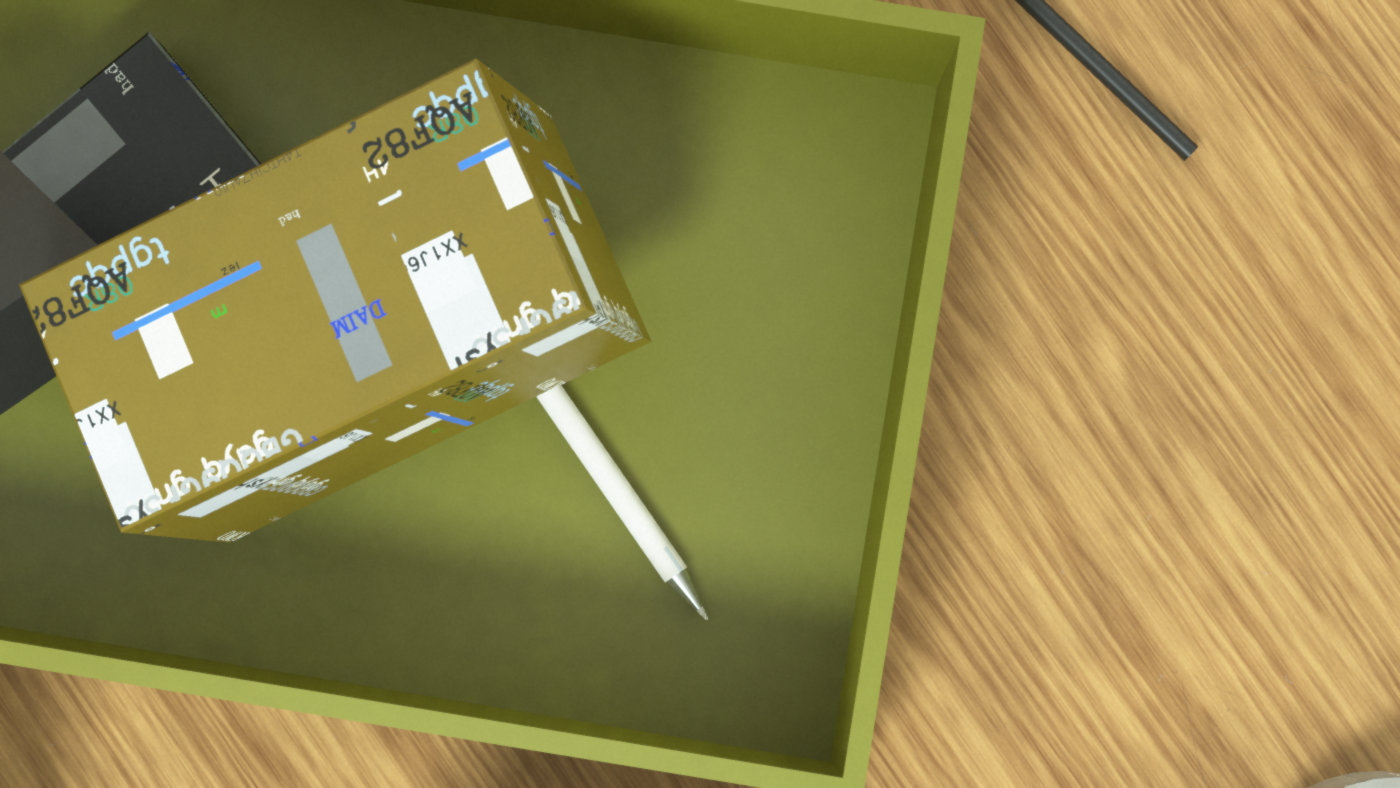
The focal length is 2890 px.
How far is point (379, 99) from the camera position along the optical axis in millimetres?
803

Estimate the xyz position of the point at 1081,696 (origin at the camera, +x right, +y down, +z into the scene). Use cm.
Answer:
(10.5, 8.3, 79.4)

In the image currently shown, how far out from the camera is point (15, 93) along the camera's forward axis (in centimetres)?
80.3

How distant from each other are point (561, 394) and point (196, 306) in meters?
0.13

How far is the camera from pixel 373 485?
795mm

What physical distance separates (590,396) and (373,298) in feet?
0.42

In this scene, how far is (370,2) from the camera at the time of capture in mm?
805

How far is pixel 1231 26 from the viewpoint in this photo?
808 mm

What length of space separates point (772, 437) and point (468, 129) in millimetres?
158

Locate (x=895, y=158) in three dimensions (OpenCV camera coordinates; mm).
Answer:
(54, -65, 802)

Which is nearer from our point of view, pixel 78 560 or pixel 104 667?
pixel 104 667

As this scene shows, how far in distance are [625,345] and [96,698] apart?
18.5 cm

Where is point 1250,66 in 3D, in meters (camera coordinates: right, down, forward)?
(0.154, -0.091, 0.807)

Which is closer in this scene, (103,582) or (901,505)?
(901,505)

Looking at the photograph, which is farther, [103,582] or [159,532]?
[103,582]

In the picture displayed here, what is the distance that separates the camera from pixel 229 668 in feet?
2.51

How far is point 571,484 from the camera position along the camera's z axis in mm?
795

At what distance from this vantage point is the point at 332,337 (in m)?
0.68

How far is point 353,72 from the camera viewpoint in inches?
31.64

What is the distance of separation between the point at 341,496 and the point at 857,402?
0.14 meters

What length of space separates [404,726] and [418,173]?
5.52 inches
